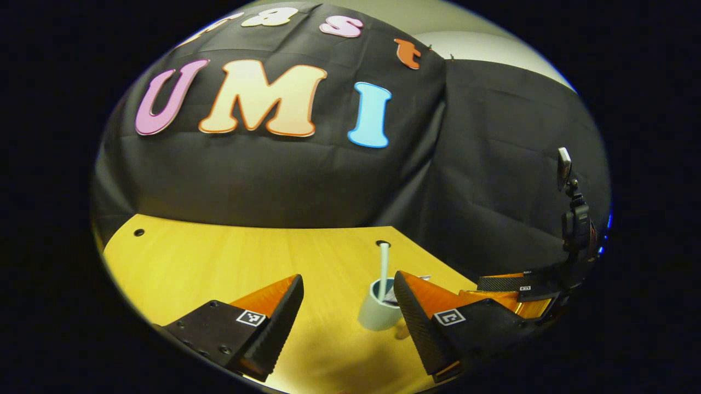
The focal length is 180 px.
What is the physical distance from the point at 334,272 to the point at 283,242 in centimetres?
18.6

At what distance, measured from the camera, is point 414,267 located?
1.441 feet

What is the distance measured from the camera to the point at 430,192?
0.724 m

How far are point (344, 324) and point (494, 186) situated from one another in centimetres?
70.2

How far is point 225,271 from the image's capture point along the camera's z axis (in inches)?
11.10

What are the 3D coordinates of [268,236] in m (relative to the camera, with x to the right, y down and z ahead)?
(-0.245, 0.120, 0.473)

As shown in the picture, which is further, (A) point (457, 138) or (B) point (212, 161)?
(A) point (457, 138)

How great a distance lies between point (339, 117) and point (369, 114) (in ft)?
0.371

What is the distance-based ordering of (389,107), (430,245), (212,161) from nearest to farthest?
1. (212,161)
2. (389,107)
3. (430,245)

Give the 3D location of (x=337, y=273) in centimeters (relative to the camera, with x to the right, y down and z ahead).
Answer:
(-3.1, 19.3, 37.7)

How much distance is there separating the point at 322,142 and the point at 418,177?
17.39 inches

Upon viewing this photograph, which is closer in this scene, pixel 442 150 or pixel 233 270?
pixel 233 270

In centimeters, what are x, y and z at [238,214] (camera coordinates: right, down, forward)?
(-34.6, 4.6, 46.3)

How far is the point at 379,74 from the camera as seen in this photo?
1.655ft

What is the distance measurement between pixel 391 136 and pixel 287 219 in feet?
1.621

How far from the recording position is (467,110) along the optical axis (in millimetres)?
509

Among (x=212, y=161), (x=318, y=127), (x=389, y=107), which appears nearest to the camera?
(x=212, y=161)

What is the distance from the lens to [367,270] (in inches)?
16.08

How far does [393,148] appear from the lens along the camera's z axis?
2.000ft

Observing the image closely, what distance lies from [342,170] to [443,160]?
17.21 inches

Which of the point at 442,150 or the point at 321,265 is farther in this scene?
the point at 442,150

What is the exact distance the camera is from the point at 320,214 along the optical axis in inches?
23.15

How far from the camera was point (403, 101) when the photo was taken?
571 millimetres
